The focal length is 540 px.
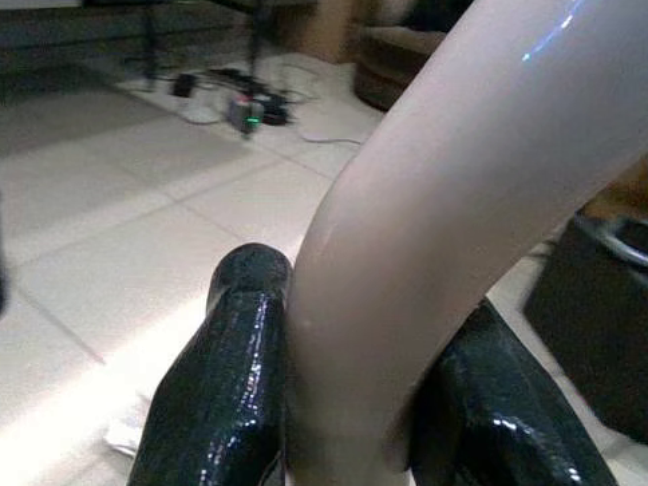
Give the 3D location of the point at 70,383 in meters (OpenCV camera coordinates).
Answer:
(-0.436, 0.242, 0.910)

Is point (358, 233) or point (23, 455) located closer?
point (358, 233)

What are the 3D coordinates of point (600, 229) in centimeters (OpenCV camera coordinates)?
(55.5, -2.7, 112.0)

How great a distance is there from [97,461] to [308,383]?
34.68 inches

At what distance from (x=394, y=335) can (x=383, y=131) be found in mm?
24

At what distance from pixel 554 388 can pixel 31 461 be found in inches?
36.42

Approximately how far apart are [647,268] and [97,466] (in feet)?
3.30

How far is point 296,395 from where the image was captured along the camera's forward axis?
73 millimetres

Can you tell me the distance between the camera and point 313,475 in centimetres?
7.8

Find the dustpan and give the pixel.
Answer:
(457, 245)

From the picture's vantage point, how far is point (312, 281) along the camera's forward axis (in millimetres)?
68

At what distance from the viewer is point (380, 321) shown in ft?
0.21

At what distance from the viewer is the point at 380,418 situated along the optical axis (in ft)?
0.23

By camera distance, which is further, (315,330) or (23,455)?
(23,455)

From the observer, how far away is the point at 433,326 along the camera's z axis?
6.3 centimetres

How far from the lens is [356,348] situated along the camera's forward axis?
0.07m

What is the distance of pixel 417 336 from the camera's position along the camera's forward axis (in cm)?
6.3
